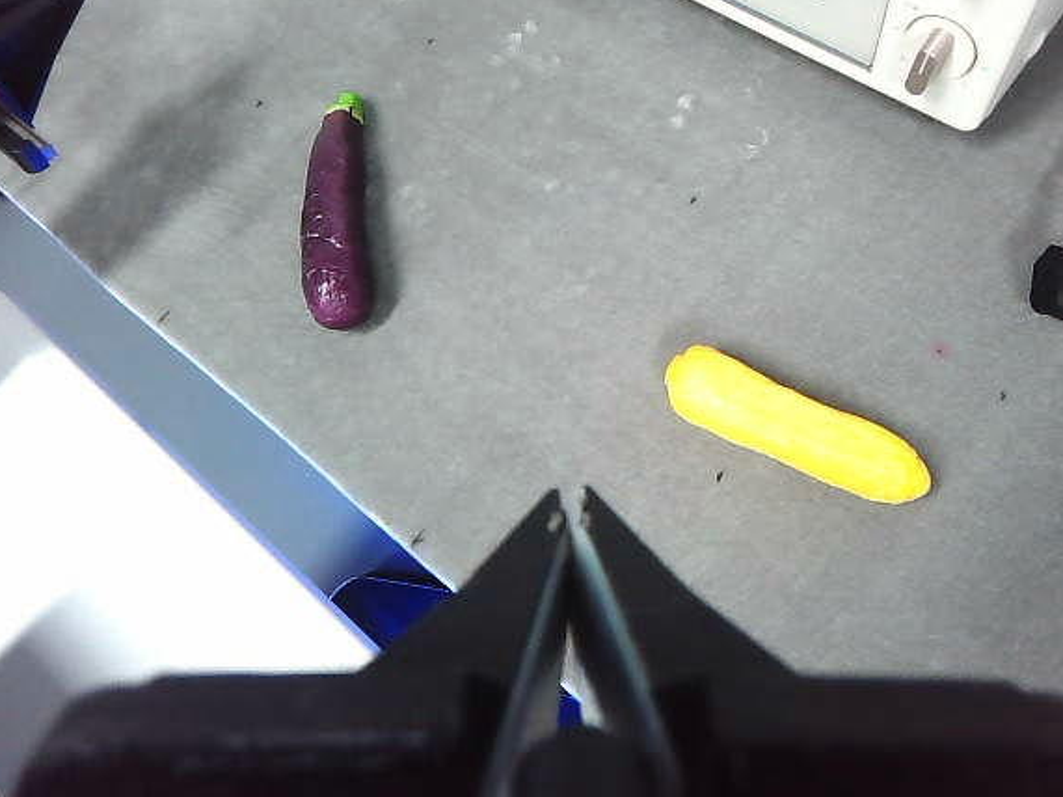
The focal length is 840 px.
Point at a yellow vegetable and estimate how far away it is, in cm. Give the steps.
Position in the image: (797, 423)
Edge pixels: (665, 369), (929, 491)
Size in the image = sqrt((929 - 665)^2 + (491 - 369)^2) = 291 px
Actual size: about 13.5 cm
Depth = focal length * actual size / size in the image = 840 * 13.5 / 291 = 39.0 cm
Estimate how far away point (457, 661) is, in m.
0.080
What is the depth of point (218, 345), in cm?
49.8
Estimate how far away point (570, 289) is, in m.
0.479
